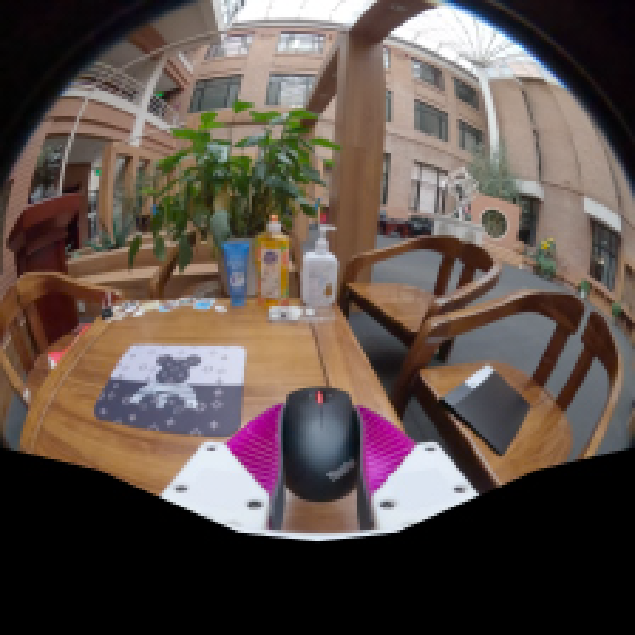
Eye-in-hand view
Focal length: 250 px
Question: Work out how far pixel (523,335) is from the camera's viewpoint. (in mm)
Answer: Maybe 1879 mm.

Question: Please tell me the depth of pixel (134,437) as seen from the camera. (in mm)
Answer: It's about 225 mm away.

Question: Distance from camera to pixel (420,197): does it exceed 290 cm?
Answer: Yes

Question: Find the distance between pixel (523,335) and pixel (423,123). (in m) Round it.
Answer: It's about 7.15 m.

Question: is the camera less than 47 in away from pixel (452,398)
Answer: Yes

